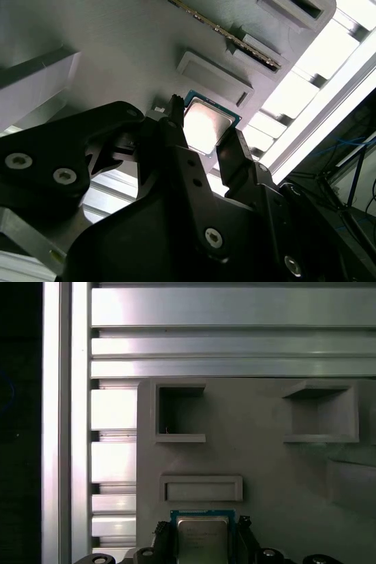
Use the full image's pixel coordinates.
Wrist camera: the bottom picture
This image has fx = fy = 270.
**Question:** Estimate the distance that separates the grey parts fixture seen at <262, 465> and the cpu seen at <202, 546>.
**Answer:** 85 millimeters

**Question:** Say the depth of the grey parts fixture seen at <262, 465>.
**Answer:** 200 millimeters

**Question:** When you look at this picture and think about how far things are from the camera, which would you say is nearer, pixel <7, 425> or the cpu seen at <202, 546>?
**Answer:** the cpu seen at <202, 546>

**Question:** How far is pixel <73, 309> away from pixel <347, 372>?
**Answer:** 220 millimeters

**Question:** Estimate depth: pixel <47, 355>.
**Answer:** 206 millimeters

**Question:** How far into the scene is pixel <319, 515>, counting from the camera?
**Answer:** 199 millimeters

**Question:** how far away is pixel <250, 285> from pixel <211, 437>
**Answer:** 126 millimeters

**Question:** dist pixel <319, 515> to pixel <47, 355>?
**Answer:** 239 millimeters

